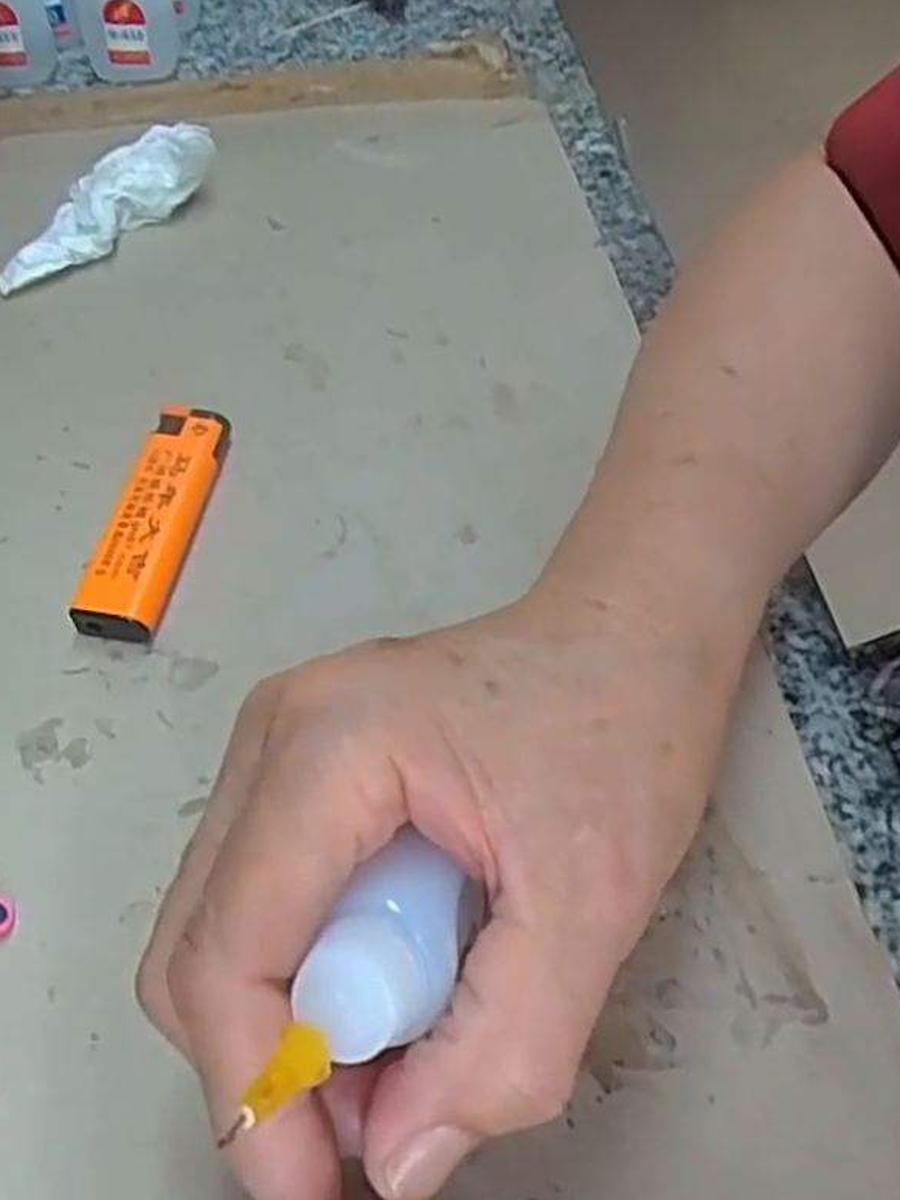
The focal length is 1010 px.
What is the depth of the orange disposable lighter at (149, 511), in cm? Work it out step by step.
Opposite edges: (201, 410), (103, 639)
Actual size: about 7.4 cm
Size in the image = sqrt((201 - 103)^2 + (639 - 410)^2) = 249 px
Depth = focal length * actual size / size in the image = 1010 * 7.4 / 249 = 30.0 cm
